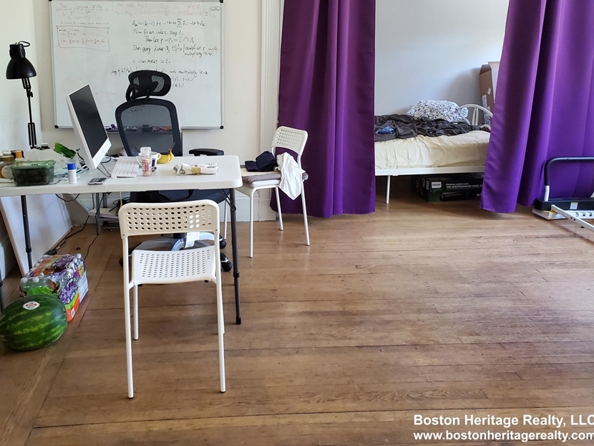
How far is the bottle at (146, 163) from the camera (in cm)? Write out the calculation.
Edges: (144, 146), (146, 176)
True size ≈ 14.3 cm
Size in the image = √((146 - 144)² + (176 - 146)²) = 30 px
Focal length ≈ 550 px
Depth = focal length · true size / size in the image = 550 · 14.3 / 30 = 262.2 cm
